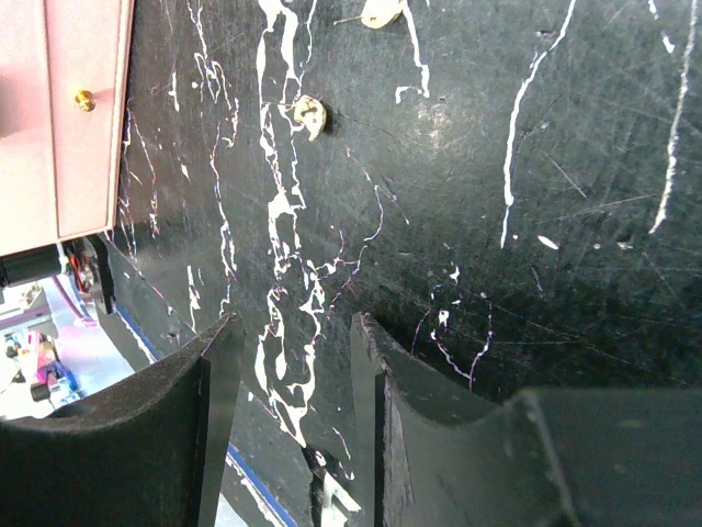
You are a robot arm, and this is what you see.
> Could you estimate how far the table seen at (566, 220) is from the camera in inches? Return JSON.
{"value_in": 3.8}
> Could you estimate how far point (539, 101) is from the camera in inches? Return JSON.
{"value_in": 3.7}
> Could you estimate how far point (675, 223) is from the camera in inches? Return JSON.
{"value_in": 3.3}
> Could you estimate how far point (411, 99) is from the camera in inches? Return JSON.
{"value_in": 4.6}
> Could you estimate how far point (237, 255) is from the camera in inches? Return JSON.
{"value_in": 8.0}
